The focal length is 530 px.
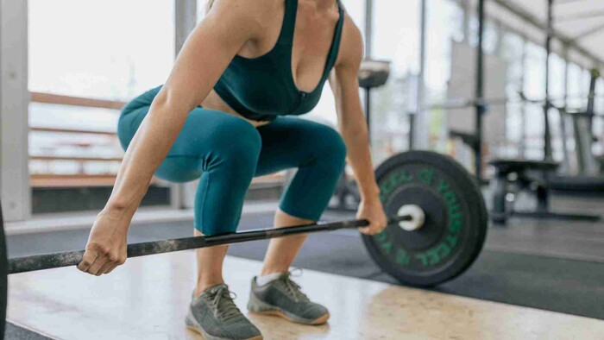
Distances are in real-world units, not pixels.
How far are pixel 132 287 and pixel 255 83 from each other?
909 mm

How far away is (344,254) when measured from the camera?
2449mm

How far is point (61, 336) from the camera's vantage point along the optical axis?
3.85ft

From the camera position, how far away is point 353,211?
430 centimetres

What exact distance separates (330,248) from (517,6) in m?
6.31

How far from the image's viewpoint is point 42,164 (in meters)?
3.12

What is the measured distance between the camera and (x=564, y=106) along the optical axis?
191 inches

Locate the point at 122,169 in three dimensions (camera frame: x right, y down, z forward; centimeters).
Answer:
(-29, 0, 86)

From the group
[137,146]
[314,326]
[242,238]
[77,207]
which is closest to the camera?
[137,146]

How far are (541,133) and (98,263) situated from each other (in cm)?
763

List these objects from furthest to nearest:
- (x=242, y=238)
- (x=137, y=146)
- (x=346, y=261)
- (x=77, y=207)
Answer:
(x=77, y=207)
(x=346, y=261)
(x=242, y=238)
(x=137, y=146)

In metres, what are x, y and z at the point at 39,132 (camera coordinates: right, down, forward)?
(-1.54, -0.22, 3.10)

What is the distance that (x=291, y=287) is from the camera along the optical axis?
138 centimetres

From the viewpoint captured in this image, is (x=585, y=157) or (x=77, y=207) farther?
(x=585, y=157)

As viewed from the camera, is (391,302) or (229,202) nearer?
(229,202)

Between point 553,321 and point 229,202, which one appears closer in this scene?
point 229,202

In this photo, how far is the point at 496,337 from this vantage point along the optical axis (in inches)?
47.7

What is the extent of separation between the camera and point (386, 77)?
2.65m

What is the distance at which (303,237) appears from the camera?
57.7 inches

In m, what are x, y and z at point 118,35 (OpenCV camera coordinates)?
(-0.58, -0.43, 1.68)

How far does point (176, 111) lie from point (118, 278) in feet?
3.68

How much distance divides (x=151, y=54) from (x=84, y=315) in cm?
69

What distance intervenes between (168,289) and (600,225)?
338 centimetres
